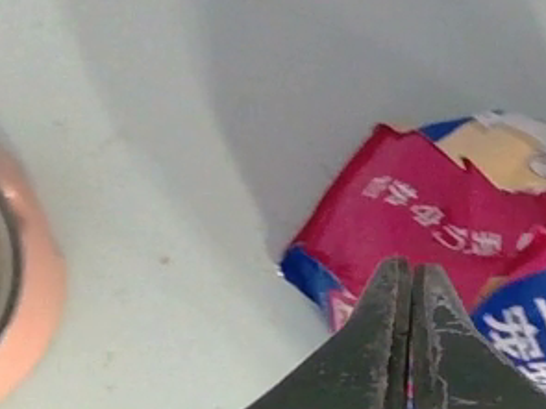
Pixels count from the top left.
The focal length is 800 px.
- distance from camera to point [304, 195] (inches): 18.5
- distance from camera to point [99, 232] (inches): 17.6
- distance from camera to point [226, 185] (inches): 18.2
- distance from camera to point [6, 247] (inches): 15.4
